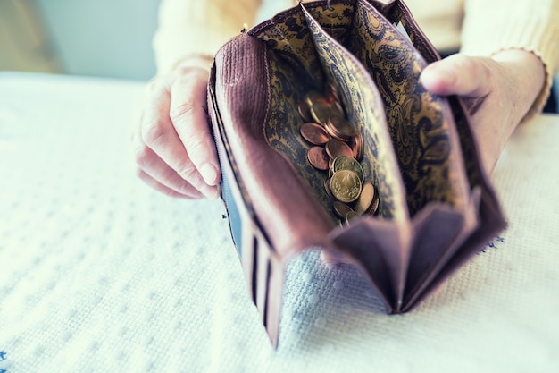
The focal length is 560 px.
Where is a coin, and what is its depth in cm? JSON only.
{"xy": [339, 128], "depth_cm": 34.2}
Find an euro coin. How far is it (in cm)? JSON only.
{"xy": [346, 186], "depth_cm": 31.6}
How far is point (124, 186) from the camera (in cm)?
42.6
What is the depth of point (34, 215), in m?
0.406
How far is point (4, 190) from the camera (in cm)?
43.2
